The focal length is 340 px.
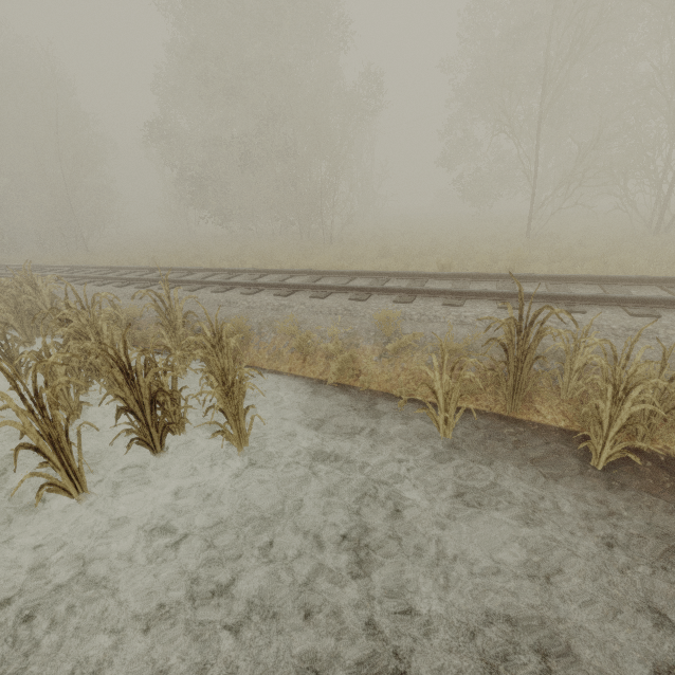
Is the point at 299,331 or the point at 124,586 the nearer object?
the point at 124,586

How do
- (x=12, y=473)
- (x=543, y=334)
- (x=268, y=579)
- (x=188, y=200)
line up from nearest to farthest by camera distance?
1. (x=268, y=579)
2. (x=543, y=334)
3. (x=12, y=473)
4. (x=188, y=200)

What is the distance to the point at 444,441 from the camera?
423cm

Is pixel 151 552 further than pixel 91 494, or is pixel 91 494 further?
pixel 91 494

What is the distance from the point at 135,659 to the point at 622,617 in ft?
11.7

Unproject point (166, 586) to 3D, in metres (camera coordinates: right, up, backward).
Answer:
(-1.48, -2.17, -2.94)

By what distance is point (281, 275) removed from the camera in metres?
10.2

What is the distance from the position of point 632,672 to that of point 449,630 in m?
1.13

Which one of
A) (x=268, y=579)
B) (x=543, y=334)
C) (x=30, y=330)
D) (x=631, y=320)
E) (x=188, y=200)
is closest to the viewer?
(x=268, y=579)

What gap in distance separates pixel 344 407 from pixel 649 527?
344 cm

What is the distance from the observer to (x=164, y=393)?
4019 mm

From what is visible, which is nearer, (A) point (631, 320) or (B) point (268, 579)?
(B) point (268, 579)

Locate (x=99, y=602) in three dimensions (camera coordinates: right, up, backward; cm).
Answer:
(-201, -225, -287)

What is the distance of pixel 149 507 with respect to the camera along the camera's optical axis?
3.74m

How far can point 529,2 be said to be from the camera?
1968 centimetres

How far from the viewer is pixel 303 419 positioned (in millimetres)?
4914

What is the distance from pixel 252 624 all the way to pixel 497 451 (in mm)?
3038

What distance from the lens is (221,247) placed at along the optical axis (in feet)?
70.4

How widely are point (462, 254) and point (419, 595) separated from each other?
38.9ft

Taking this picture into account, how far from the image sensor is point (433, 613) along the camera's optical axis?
261 cm

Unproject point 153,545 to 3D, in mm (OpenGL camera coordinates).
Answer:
(-1797, -2037, -3314)

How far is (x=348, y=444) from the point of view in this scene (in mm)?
4382
